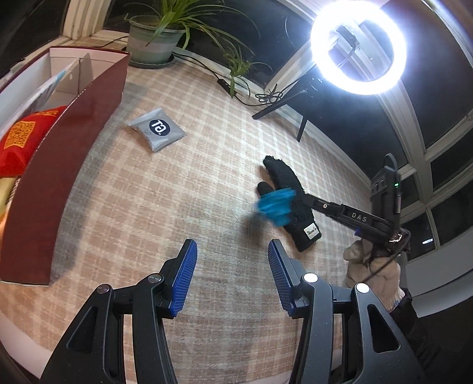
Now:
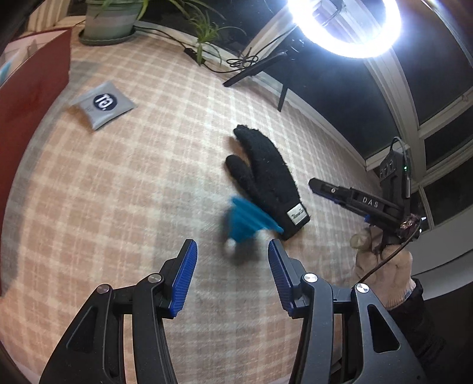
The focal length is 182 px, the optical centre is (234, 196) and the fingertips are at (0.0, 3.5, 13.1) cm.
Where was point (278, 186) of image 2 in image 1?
[297, 208]
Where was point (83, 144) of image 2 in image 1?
[144, 162]
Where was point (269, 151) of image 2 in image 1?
[290, 178]
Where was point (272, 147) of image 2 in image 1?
[292, 175]
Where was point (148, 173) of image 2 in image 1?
[200, 193]
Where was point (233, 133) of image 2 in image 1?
[263, 163]
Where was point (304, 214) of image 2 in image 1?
[316, 231]
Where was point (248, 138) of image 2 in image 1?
[274, 167]
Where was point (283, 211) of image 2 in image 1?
[301, 228]
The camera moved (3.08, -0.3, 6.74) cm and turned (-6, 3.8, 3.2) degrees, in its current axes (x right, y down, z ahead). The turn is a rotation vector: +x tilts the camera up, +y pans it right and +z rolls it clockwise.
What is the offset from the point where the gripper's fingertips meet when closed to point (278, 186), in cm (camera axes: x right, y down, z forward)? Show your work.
In image 1: (297, 208)
Lens distortion: small
With the camera's turn undone = (297, 208) rotated by (6, -3.8, -3.2) degrees = (284, 186)
Disparity in x = 284 - 278 = 6 px, too small to triangulate
Depth ≈ 27.6 cm
Right of the camera ≈ 6.8 cm
Down from the camera ≈ -1.6 cm
From the fingertips = (right, down, depth) - fingertips = (6.8, -1.6, 27.6) - (0.0, 3.5, 13.1) = (6.8, -5.1, 14.5) cm
Would the fingertips close on that exact spot? no
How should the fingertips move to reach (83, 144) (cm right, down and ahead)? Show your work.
In image 1: (144, 162)
Lens distortion: too large to triangulate
Depth ≈ 15.2 cm
Right of the camera ≈ -17.8 cm
Down from the camera ≈ -6.1 cm
From the fingertips = (right, down, depth) - fingertips = (-17.8, -6.1, 15.2) - (0.0, 3.5, 13.1) = (-17.8, -9.6, 2.1) cm
Would the fingertips close on that exact spot? no
